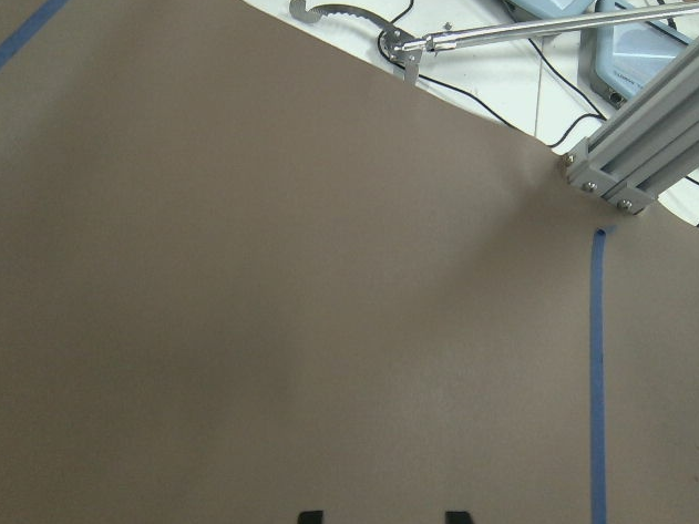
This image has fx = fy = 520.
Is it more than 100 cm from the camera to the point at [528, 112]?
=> Nope.
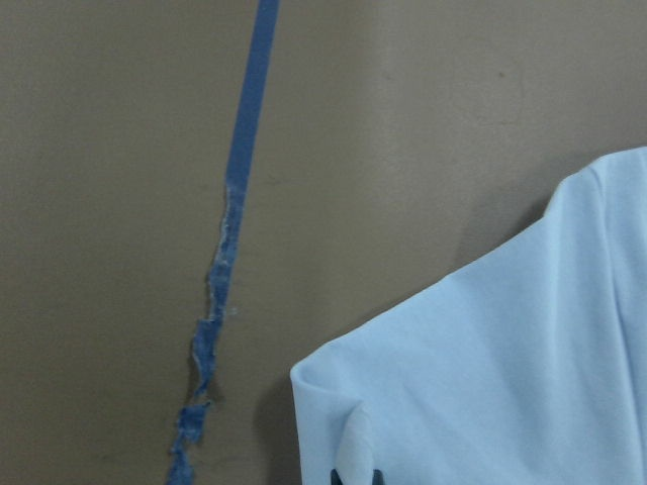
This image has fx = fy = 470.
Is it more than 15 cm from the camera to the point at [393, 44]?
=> Yep.
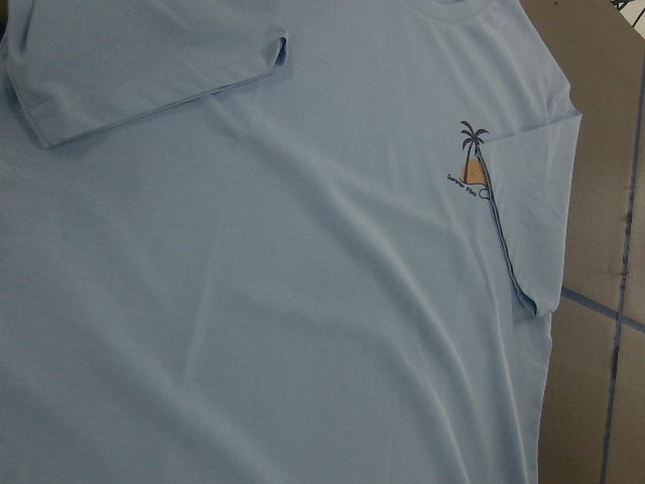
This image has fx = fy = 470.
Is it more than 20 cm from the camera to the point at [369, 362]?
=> Yep.
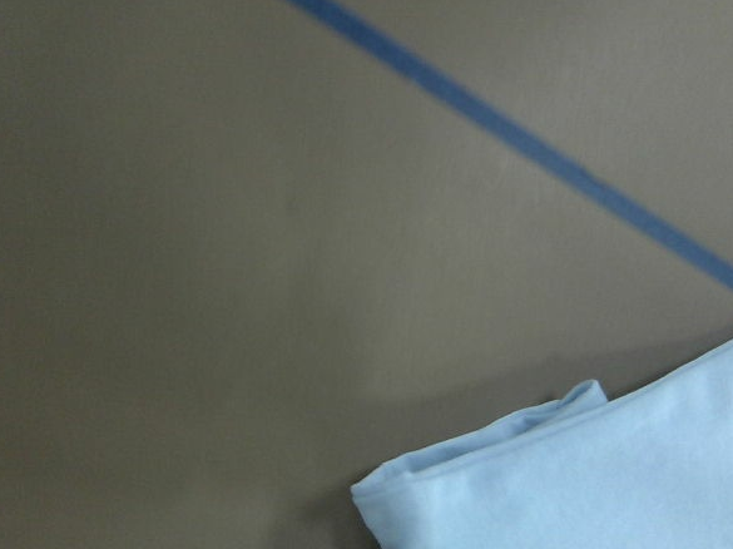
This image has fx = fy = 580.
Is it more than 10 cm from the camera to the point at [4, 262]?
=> Yep.
